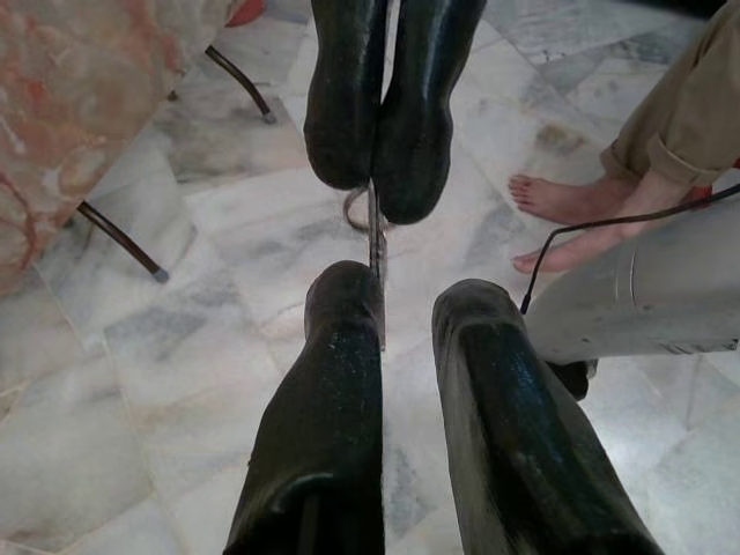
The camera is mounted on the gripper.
nearest to cam (the point at 131,318|the point at 216,493): The point at 216,493.
how much farther the point at 161,252 is than the point at 72,439: 0.154 metres.
the point at 42,172 camera depth: 0.701 metres.
the point at 169,149 depth from viewpoint: 1.122 metres.
the point at 414,23 camera range: 0.097 metres.
